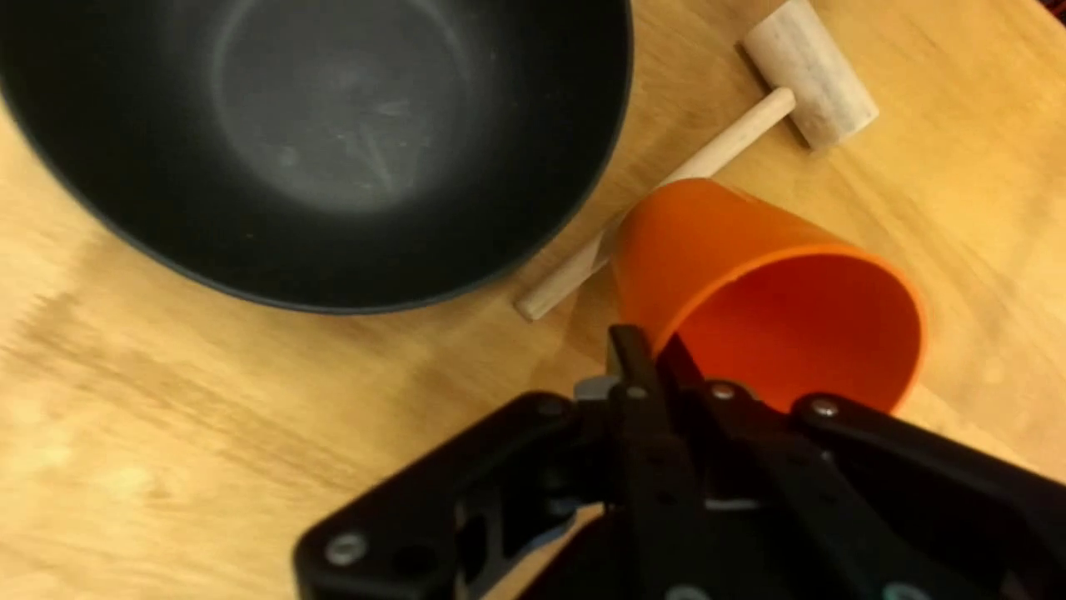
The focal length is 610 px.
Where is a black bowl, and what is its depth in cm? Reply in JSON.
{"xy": [350, 100], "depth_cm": 23.1}
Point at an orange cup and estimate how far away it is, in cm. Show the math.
Location: (709, 226)
Opposite edges: (618, 234), (918, 373)
Apparent span = sqrt((918 - 618)^2 + (373 - 234)^2) = 331 px
Physical span ≈ 10.5 cm
Distance = focal length * physical span / apparent span = 610 * 10.5 / 331 = 19.4 cm
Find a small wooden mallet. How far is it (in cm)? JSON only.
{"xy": [812, 74], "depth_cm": 26.0}
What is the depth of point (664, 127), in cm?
26.8
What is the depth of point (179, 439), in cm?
21.4
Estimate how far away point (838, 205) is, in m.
0.291
